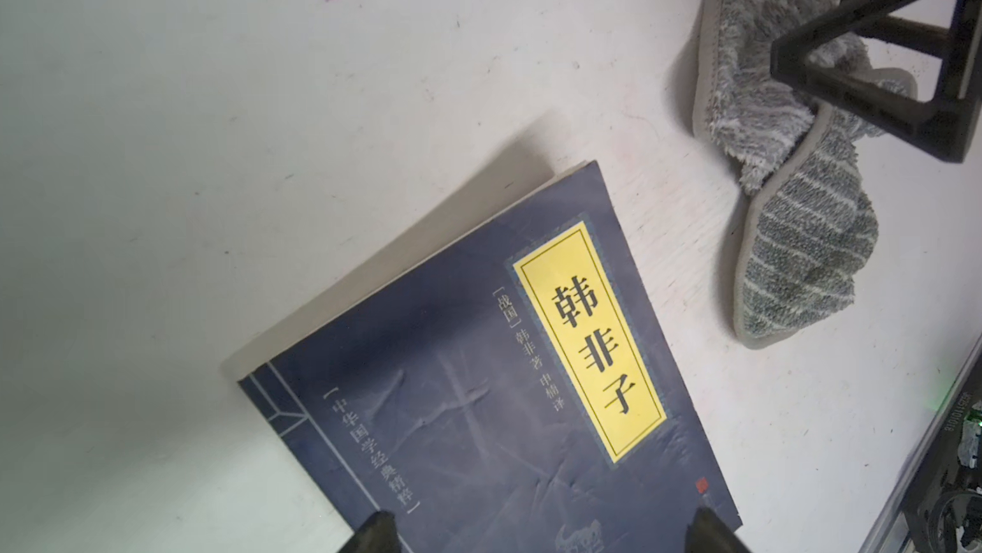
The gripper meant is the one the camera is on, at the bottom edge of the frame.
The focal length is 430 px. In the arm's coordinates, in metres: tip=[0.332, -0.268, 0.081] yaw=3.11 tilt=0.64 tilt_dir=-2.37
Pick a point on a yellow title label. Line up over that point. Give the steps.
Yellow title label: at (592, 342)
Going straight down, the gripper lands at: (465, 439)
Offset right in the image ~ 0.051 m
Offset up in the image ~ 0.029 m
Image right, in the arm's axes = (cos(yaw), sin(yaw)) = (cos(3.11), sin(3.11)) = (-1.000, 0.032)
Image up, in the arm's axes = (-sin(yaw), cos(yaw)) = (-0.032, -1.000)
Move = offset right * image right + offset up * image up = 0.051 * (-1.000, 0.032) + 0.029 * (-0.032, -1.000) = (-0.052, -0.027) m
New position = tip + move = (0.332, -0.268) + (-0.052, -0.027) = (0.280, -0.295) m
Distance to move = sqrt((-0.052)**2 + (-0.027)**2) = 0.059 m
Already lined up (within 0.02 m)? 0.059 >= 0.02, so no
